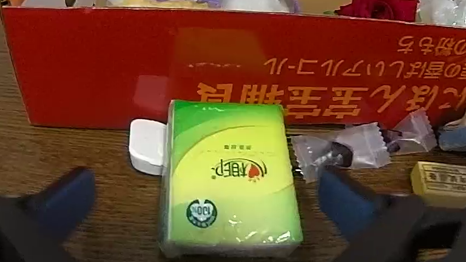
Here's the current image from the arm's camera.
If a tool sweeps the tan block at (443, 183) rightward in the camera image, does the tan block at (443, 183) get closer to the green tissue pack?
No.
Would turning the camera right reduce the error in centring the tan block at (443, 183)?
Yes.
